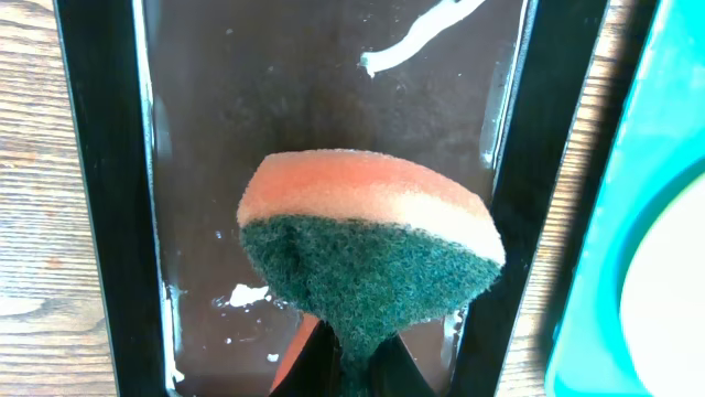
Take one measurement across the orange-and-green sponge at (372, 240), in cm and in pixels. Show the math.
Actual size ≈ 4.4 cm
Edge pixels: (309, 150), (427, 320)
Apparent size = √((427 - 309)² + (320 - 150)²) = 207 px
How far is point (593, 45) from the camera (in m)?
0.132
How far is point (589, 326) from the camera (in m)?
0.222
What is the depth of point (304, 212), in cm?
6.1
